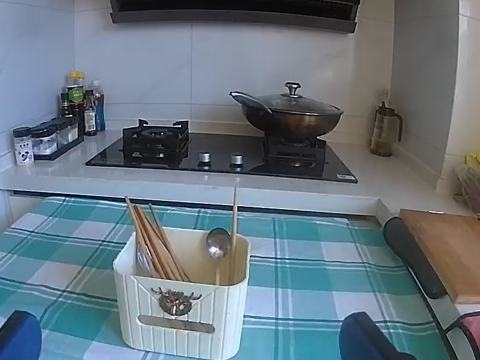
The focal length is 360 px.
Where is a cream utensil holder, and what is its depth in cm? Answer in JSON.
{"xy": [196, 317], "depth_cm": 41.6}
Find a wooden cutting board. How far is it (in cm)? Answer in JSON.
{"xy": [474, 267], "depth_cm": 47.1}
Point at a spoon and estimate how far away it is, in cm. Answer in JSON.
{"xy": [216, 240], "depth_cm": 49.8}
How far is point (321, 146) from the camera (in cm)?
101.7
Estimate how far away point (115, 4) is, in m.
1.140
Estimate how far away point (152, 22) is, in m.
1.248
